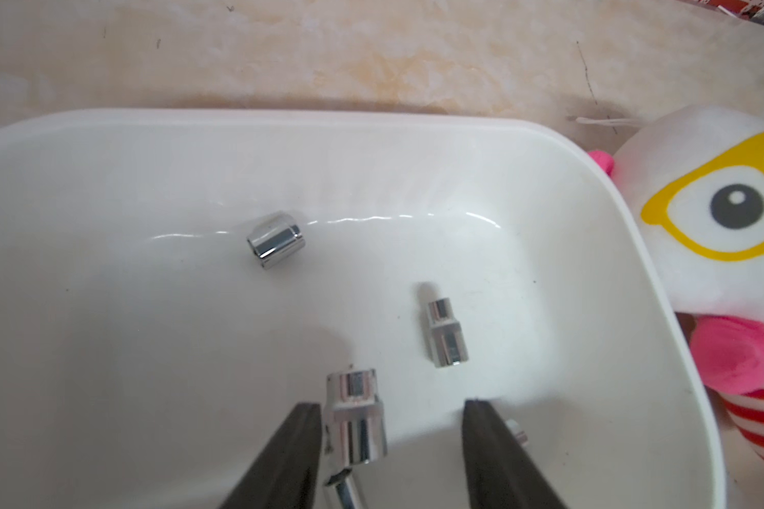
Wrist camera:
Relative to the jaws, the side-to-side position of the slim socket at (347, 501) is 17 millimeters to the left.
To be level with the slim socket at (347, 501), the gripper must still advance 14 millimeters.
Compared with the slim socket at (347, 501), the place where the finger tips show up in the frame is higher.
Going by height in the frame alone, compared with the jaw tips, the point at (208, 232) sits higher.
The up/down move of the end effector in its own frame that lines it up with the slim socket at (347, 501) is 66 millimeters down.
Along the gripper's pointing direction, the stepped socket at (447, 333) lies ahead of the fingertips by 63 millimeters.
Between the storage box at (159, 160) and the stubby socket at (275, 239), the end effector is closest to the stubby socket.
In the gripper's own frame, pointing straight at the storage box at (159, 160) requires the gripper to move up.
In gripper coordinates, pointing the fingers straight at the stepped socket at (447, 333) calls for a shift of 27 millimeters to the right and 30 millimeters down.
